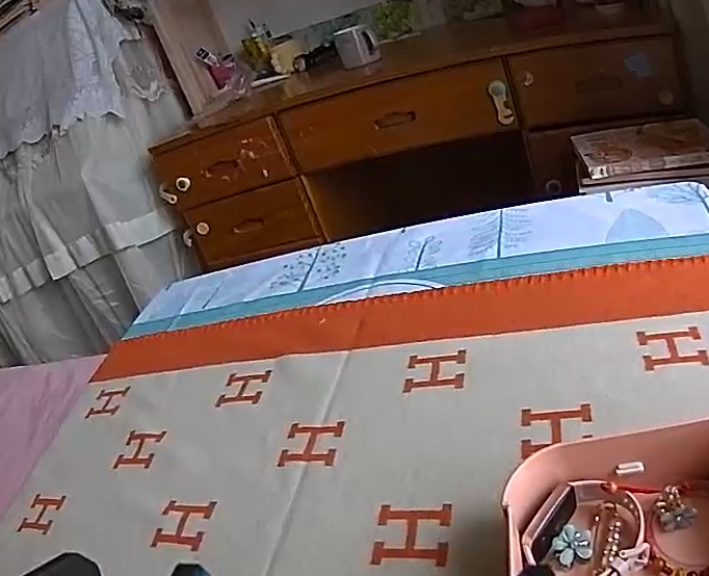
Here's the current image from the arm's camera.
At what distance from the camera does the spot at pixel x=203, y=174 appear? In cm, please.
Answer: 145.7 centimeters
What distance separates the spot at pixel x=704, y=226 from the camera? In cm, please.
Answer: 51.5 centimeters
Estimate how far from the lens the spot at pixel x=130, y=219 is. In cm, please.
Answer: 152.1 centimeters
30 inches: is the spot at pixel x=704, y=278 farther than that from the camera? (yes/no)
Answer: No
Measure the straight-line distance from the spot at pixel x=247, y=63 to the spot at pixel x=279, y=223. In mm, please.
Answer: 559 millimeters
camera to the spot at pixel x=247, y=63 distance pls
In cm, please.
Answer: 171.9 centimeters
